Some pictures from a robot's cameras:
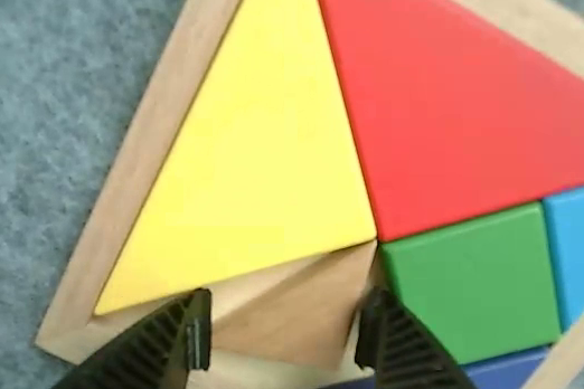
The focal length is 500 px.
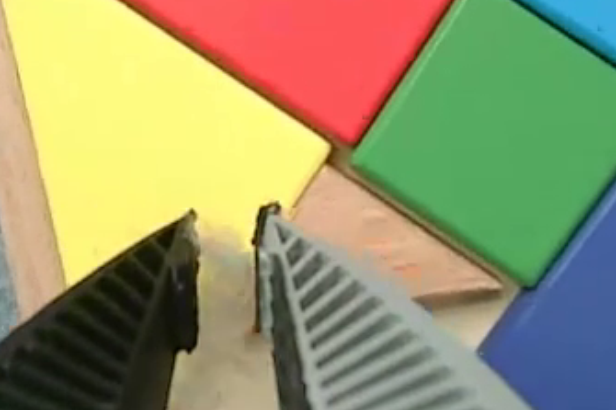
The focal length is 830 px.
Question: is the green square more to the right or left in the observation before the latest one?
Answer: right

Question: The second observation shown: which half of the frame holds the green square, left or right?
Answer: right

